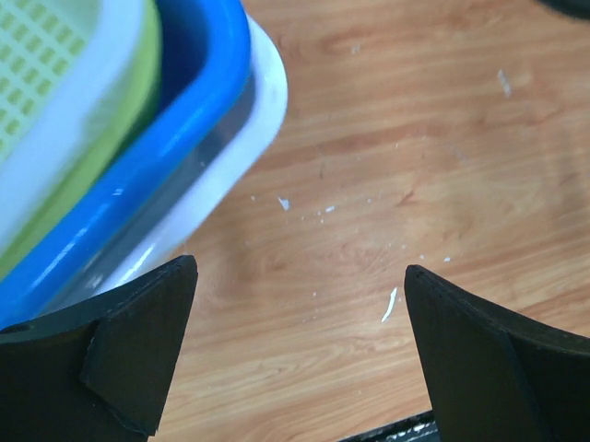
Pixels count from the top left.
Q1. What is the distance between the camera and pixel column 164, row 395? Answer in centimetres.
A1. 11.9

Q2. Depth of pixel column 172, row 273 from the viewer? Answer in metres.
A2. 0.124

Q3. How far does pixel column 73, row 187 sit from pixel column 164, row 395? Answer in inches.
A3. 3.6

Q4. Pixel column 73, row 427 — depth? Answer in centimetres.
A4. 7.5

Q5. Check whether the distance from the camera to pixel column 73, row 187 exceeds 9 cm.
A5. Yes.

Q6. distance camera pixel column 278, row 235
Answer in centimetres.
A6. 32.4

